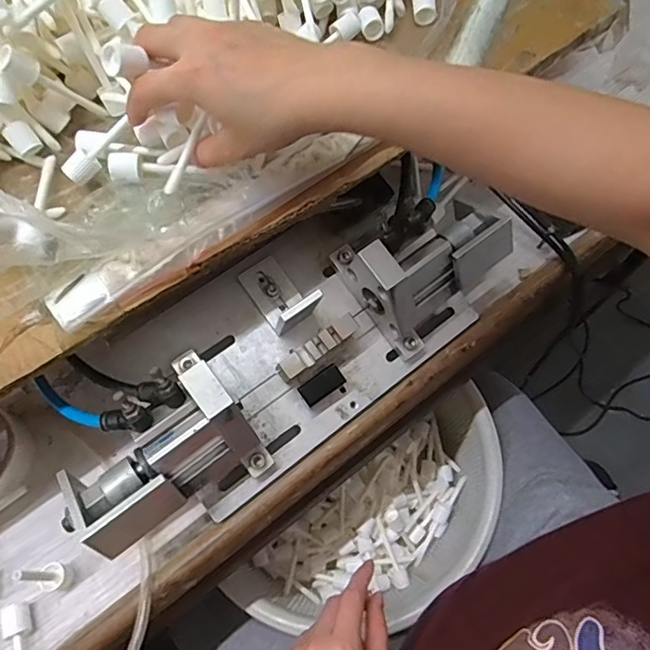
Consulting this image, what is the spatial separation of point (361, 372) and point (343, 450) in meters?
0.067

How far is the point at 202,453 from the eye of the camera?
14.41 inches

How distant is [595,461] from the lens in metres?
1.108

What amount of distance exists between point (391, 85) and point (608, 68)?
0.522 meters

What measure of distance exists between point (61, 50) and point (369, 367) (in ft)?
1.099

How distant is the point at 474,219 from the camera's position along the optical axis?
1.462 ft

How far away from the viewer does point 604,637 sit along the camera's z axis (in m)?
0.226

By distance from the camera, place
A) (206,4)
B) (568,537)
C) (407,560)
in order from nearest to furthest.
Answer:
(568,537) < (206,4) < (407,560)

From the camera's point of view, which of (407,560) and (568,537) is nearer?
(568,537)

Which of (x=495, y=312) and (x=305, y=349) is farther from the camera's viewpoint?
(x=495, y=312)

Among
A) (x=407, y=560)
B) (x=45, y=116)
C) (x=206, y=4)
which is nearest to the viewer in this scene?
(x=45, y=116)

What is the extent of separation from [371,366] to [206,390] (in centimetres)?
15.1

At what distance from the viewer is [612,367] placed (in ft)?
3.814

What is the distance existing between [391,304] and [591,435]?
35.36 inches

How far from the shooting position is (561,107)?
26.4cm

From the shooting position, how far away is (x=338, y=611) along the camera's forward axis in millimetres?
388

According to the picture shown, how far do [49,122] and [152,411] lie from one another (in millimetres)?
232

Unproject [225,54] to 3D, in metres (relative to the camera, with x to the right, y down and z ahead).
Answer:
(-0.055, -0.148, 0.288)

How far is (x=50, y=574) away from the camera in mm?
383

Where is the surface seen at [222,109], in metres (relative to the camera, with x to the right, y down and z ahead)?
(-0.057, -0.121, 0.295)

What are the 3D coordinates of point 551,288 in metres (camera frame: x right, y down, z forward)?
(0.215, -0.035, 0.499)

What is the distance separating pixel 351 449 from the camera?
0.452 metres

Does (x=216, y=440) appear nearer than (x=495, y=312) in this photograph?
Yes
